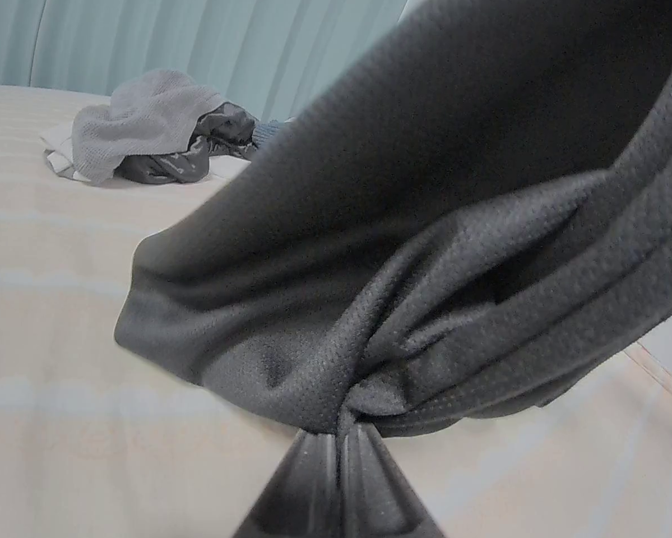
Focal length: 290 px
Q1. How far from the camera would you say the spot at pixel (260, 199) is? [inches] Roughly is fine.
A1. 3 inches

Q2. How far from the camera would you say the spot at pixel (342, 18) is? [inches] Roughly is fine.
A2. 47 inches

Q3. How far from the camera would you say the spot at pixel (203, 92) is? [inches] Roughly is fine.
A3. 13 inches

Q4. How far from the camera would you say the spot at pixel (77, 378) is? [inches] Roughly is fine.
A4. 4 inches

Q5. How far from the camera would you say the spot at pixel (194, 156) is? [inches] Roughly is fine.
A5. 13 inches

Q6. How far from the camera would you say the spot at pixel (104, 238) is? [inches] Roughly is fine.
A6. 7 inches

